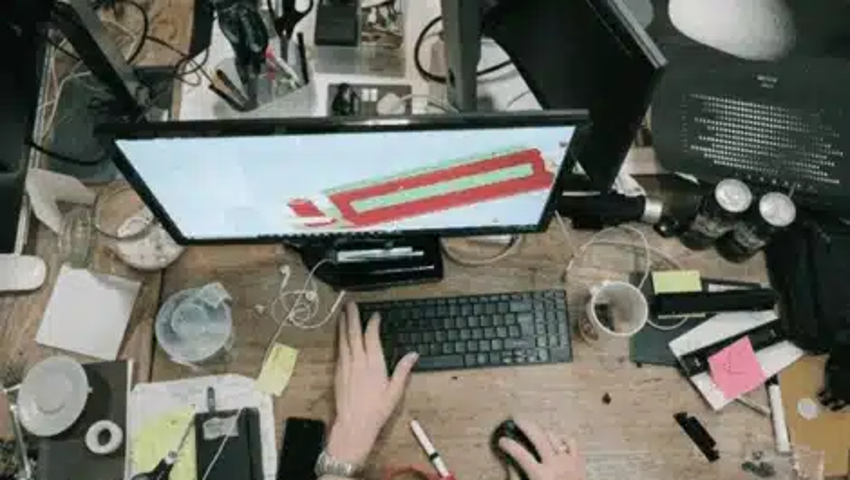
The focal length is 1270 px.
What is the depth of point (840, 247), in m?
1.980
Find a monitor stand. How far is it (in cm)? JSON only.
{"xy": [375, 261], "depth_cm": 199.2}
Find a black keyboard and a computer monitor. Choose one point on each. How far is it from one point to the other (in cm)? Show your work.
Black keyboard: pixel (476, 330), depth ≈ 196.7 cm
Computer monitor: pixel (349, 183), depth ≈ 177.0 cm
Difference in the image plane ≈ 28.7 cm
Depth difference = 196.7 - 177.0 = 19.7 cm
Distance = √(difference in the image plane² + depth difference²) = √(28.7² + 19.7²) = 34.8 cm
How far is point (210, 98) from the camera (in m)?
2.092
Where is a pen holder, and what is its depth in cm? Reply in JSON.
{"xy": [272, 93], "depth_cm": 207.3}
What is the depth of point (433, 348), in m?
1.957
